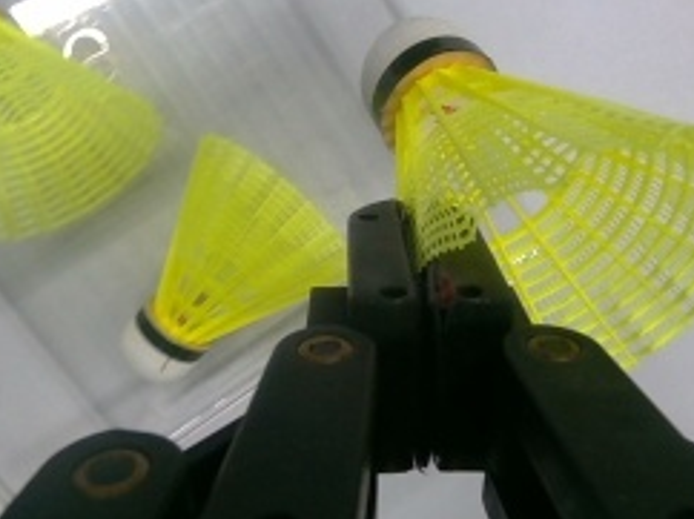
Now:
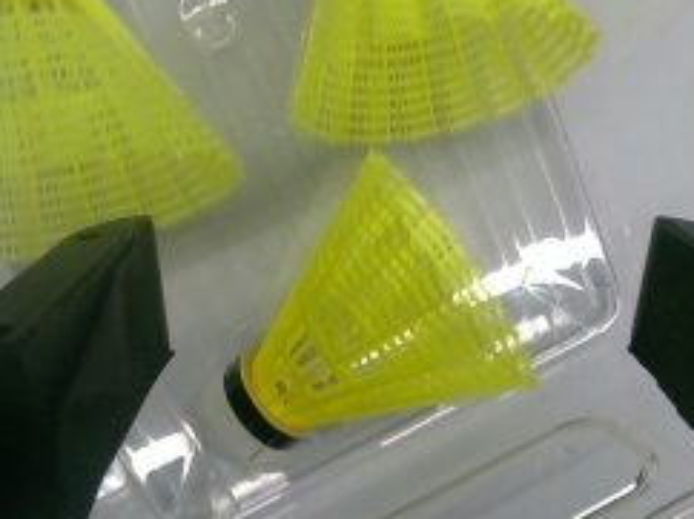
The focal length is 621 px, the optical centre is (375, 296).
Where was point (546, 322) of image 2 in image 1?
hidden
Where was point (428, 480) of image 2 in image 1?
hidden
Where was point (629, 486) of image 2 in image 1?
hidden
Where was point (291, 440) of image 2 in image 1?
[193, 353]
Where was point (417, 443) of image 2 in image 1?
hidden
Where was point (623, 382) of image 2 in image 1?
hidden
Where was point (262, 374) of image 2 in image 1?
[163, 308]
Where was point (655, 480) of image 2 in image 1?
hidden
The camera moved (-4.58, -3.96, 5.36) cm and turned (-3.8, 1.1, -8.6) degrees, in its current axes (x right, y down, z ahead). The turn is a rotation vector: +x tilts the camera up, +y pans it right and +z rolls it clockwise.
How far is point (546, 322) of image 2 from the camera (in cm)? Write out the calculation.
Match in image 1: hidden, so can't triangulate
Depth: about 19.1 cm
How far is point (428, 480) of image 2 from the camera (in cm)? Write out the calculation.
Match in image 1: hidden, so can't triangulate
Depth: about 19.6 cm
